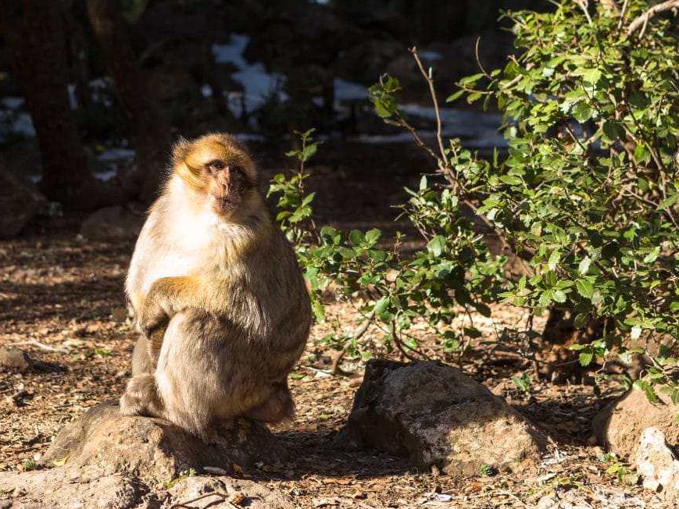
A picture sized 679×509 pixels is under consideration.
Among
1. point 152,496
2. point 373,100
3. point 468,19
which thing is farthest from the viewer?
point 468,19

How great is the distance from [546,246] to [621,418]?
0.97 meters

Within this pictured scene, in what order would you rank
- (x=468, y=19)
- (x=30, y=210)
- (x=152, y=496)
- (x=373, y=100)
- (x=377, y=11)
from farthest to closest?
(x=468, y=19) → (x=377, y=11) → (x=30, y=210) → (x=373, y=100) → (x=152, y=496)

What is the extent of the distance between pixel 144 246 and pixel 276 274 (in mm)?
653

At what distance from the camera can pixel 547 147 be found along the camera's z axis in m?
4.45

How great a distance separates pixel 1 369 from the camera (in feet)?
18.3

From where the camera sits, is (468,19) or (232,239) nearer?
(232,239)

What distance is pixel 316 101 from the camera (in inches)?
676

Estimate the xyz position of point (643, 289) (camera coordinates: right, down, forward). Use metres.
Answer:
(1.44, 0.16, 4.23)

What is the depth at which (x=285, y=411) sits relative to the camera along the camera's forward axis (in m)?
4.23

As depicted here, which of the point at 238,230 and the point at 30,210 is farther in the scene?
the point at 30,210

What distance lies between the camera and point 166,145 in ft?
32.6

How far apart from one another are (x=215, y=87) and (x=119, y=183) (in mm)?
4086

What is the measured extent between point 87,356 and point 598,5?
3895 millimetres

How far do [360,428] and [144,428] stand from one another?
1.15m

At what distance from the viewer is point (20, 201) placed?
960 cm

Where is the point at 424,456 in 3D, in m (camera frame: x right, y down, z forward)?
(0.40, 0.95, 4.23)

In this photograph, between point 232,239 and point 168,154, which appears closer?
point 232,239

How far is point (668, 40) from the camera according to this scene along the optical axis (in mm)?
5359

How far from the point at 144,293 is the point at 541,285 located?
186 cm

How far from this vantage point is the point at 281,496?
3.79 m

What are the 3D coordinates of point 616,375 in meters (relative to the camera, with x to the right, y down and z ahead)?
(1.49, 0.65, 4.80)

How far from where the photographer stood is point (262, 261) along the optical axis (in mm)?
3985
